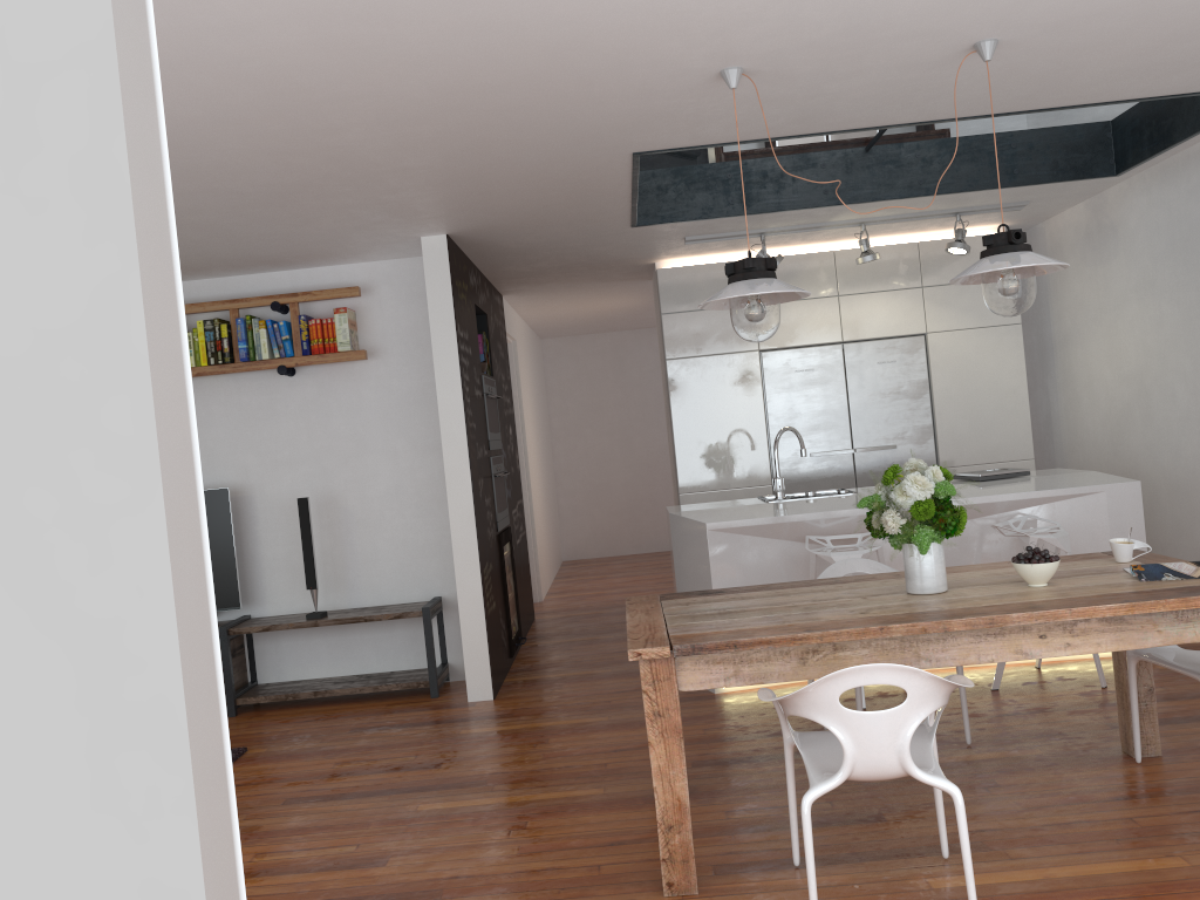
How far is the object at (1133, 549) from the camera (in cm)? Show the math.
Edges: (1112, 551), (1151, 546)
Real size: about 13.7 cm
Size in pixels = sqrt((1151 - 1112)^2 + (551 - 546)^2) = 39 px
Focal length: about 1040 px
Distance from the camera = focal length * real size / size in pixels = 1040 * 13.7 / 39 = 365.3 cm
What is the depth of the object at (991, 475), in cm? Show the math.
Edges: (953, 477), (1030, 472)
Real size: about 42.9 cm
Size in pixels = sqrt((1030 - 953)^2 + (477 - 472)^2) = 77 px
Distance from the camera = focal length * real size / size in pixels = 1040 * 42.9 / 77 = 579.4 cm
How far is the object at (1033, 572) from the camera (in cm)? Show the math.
Edges: (1013, 566), (1059, 564)
Real size: about 14.8 cm
Size in pixels = sqrt((1059 - 1013)^2 + (566 - 564)^2) = 46 px
Distance from the camera = focal length * real size / size in pixels = 1040 * 14.8 / 46 = 334.6 cm
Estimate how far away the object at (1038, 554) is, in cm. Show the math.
Edges: (1012, 557), (1060, 557)
Real size: about 15.5 cm
Size in pixels = 1060 - 1012 = 48 px
Distance from the camera = focal length * real size / size in pixels = 1040 * 15.5 / 48 = 335.8 cm
